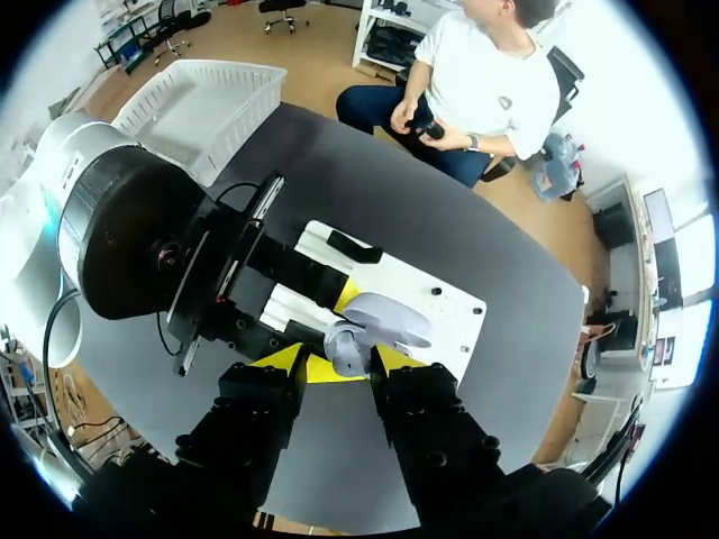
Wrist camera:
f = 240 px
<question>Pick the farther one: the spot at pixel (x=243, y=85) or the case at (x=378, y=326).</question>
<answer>spot at pixel (x=243, y=85)</answer>
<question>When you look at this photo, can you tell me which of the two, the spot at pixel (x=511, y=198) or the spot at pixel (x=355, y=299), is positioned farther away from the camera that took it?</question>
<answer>spot at pixel (x=511, y=198)</answer>
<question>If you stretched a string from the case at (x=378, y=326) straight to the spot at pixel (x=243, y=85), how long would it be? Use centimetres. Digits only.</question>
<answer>50.3</answer>
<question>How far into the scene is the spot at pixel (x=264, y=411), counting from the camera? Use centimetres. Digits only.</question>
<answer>6.2</answer>
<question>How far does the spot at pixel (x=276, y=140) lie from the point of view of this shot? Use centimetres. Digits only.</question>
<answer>34.9</answer>
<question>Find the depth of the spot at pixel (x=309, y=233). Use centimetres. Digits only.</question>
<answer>31.3</answer>
